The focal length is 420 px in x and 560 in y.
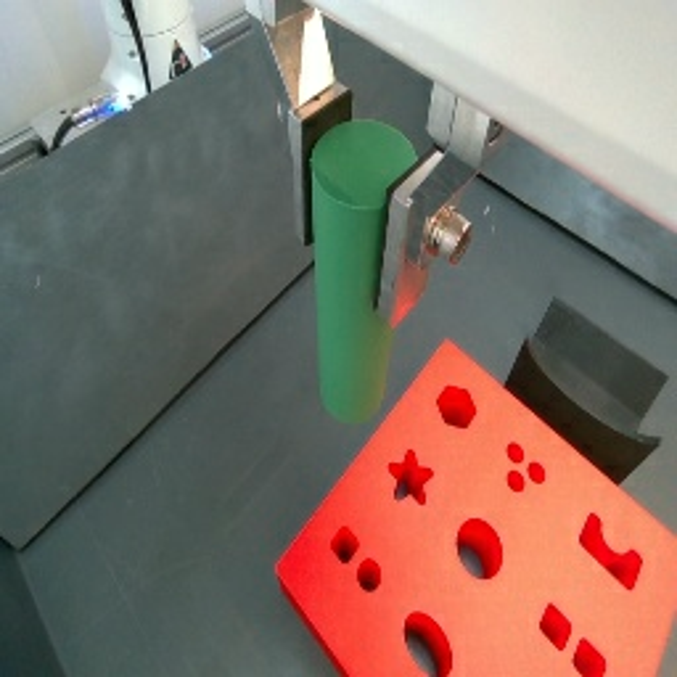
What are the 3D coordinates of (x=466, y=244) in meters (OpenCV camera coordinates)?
(0.037, -0.020, 0.114)

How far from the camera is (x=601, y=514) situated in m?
0.328

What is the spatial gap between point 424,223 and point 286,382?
354 mm

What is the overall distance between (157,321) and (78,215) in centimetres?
10.2

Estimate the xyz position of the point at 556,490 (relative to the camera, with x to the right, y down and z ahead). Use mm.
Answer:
(186, 92, 338)

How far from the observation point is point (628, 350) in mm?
423

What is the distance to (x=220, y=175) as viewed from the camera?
455 mm

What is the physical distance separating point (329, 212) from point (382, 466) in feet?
0.840

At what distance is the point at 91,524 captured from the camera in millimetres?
378

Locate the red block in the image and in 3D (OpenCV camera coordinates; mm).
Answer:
[448,609], at (85, 146, 299)

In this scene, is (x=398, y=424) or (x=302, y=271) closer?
(x=398, y=424)

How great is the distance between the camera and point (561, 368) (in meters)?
0.448

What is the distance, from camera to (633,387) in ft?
1.375

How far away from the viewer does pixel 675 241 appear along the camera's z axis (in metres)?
0.515

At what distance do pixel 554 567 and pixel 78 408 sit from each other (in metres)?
0.419

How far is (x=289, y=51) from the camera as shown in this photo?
11.8 centimetres

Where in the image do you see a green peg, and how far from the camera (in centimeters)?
(353, 297), 13.8 centimeters

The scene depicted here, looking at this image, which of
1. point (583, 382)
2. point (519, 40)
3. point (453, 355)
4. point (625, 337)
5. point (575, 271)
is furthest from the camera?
point (575, 271)
